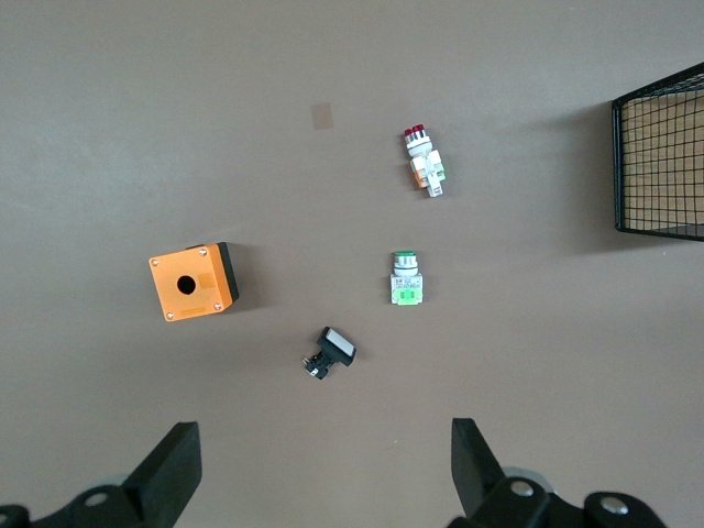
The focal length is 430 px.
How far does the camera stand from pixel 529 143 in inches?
20.06

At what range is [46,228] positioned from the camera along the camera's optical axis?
0.541 m

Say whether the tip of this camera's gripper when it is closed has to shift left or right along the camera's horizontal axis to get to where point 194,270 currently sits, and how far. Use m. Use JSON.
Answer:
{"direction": "left", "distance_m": 0.173}

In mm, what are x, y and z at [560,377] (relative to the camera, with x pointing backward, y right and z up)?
(-557, 269, -143)

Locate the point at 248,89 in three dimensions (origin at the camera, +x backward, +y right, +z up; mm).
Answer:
(-507, -128, 214)

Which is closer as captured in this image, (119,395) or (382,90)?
(382,90)

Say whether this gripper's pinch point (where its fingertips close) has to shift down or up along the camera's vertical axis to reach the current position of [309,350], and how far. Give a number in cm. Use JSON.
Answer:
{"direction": "down", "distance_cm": 4.5}

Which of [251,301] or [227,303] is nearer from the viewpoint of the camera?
[227,303]

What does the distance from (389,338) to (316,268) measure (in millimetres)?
131

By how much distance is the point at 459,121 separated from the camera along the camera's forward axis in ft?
1.665

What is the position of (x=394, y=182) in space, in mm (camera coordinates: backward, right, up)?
(-521, 47, 106)

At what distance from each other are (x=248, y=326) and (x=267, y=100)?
283 millimetres

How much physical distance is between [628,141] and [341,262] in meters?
0.373

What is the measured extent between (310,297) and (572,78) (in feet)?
1.344

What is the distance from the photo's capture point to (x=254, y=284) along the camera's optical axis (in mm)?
547

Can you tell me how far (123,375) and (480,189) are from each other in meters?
0.527

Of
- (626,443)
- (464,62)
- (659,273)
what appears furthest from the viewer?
(626,443)

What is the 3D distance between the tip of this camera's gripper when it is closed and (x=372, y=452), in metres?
0.461

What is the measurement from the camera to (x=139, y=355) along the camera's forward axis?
567 millimetres

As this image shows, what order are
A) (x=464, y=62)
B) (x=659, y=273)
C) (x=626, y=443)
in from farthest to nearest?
(x=626, y=443), (x=659, y=273), (x=464, y=62)

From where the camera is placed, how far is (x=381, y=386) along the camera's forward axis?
1.859 ft

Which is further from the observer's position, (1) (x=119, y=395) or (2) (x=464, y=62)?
(1) (x=119, y=395)

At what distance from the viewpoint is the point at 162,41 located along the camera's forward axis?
1.640 ft

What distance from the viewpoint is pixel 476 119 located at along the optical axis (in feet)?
1.661

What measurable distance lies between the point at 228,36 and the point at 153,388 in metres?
0.459

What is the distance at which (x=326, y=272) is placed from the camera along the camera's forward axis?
0.542 meters

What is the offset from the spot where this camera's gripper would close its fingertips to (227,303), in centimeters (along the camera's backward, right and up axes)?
(-33.7, -14.1, 2.2)
